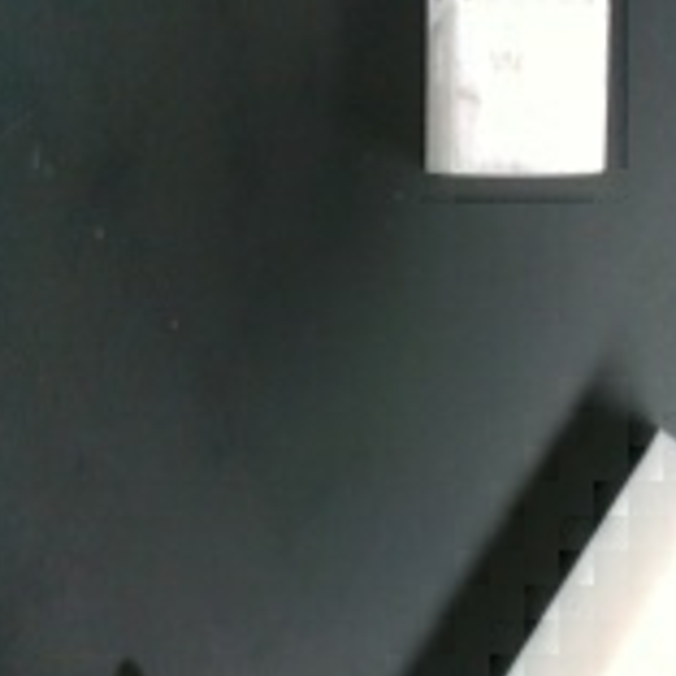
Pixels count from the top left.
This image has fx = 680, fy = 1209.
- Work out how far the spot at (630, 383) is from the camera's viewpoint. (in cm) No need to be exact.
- around 16 centimeters
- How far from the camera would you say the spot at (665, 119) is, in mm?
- around 160 millimeters
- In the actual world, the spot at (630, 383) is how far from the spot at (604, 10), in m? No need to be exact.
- around 0.06 meters
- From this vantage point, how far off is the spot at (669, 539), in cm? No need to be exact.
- around 14 centimeters
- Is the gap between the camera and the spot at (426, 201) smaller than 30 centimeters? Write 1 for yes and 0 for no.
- 1
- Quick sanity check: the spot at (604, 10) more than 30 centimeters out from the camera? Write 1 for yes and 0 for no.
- 0
